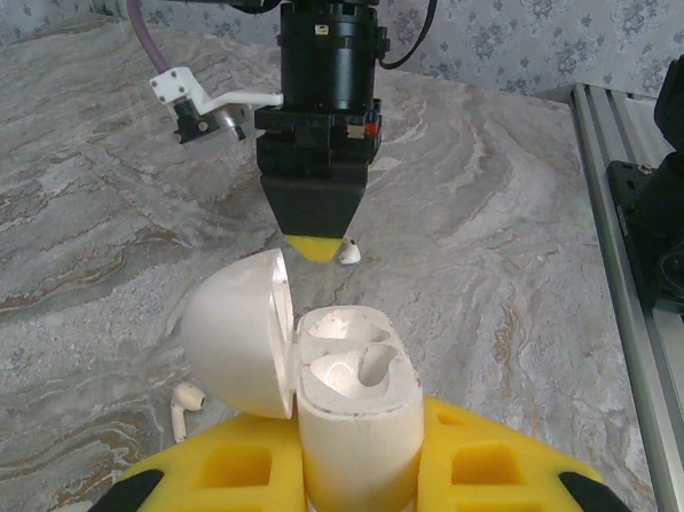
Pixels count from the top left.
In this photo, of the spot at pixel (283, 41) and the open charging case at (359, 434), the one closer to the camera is the open charging case at (359, 434).
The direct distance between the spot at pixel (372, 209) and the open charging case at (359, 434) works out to 33.9 centimetres.
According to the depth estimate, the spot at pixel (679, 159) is 35.6 centimetres from the camera.
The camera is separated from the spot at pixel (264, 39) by 70.8 centimetres.
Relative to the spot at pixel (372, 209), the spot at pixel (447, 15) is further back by 22.2 centimetres.
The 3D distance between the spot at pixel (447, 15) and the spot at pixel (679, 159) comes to 38.6 centimetres.
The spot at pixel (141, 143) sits 43.8 centimetres from the camera.
